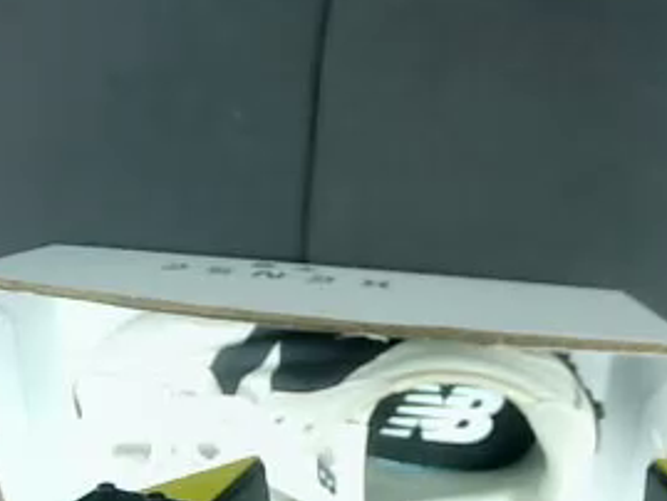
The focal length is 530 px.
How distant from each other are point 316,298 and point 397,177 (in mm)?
92

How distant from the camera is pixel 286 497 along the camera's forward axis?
21.1 cm

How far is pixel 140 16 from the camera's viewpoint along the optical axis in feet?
0.993

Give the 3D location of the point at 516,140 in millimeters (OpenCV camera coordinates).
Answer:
(96, -60, 265)

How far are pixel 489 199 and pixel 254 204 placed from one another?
5.22 inches

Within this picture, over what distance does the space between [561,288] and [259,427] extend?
0.169m

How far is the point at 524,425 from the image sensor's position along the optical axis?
235mm

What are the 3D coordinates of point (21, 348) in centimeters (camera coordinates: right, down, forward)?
(-21.3, 6.0, 30.1)

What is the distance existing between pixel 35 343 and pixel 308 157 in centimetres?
22.6

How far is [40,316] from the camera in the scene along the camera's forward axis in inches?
12.78

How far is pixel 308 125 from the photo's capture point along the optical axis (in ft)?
0.944

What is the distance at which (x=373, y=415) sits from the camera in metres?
0.198

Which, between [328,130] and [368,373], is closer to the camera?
[368,373]

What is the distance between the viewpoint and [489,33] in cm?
26.0

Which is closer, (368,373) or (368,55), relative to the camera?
(368,373)

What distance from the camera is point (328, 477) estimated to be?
0.640 ft

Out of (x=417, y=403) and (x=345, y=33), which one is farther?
(x=345, y=33)

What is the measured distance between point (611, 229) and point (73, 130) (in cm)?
34.6

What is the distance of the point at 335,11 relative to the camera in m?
0.277

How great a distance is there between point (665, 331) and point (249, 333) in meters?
0.194

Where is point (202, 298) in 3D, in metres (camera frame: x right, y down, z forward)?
(-0.056, 0.020, 0.217)
